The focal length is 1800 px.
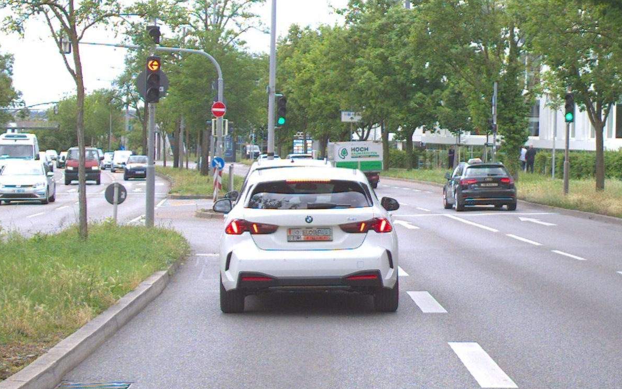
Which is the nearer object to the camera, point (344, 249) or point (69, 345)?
point (69, 345)

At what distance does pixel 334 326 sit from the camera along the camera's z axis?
16.7m

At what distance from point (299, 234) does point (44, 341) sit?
4.02 m

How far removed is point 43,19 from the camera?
26265 millimetres

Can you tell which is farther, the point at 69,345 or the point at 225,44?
the point at 225,44

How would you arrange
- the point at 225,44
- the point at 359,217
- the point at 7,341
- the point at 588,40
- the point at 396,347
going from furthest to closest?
the point at 225,44, the point at 588,40, the point at 359,217, the point at 396,347, the point at 7,341

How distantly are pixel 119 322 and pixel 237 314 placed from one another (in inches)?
98.9

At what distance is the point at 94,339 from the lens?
14.0 meters

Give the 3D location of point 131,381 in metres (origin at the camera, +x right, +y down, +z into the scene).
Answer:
(-1.27, 1.31, 12.71)

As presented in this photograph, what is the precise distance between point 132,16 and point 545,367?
14.4m

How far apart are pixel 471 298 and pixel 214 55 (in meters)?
57.1

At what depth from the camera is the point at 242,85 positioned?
69495 millimetres

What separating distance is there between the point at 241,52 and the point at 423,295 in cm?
5627

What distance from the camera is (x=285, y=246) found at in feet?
57.4

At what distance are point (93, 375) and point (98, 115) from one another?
47.1 ft

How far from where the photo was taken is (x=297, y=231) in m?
17.3

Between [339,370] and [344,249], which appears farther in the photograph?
[344,249]

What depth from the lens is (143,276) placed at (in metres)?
21.2

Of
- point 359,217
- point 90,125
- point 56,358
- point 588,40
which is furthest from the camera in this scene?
point 588,40

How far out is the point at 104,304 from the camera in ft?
54.5

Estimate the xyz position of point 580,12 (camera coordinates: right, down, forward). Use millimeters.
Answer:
(7536, -5063, 50088)

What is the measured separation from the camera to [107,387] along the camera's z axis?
12323 millimetres

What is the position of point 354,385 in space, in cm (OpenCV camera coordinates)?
(30, 130, 1230)
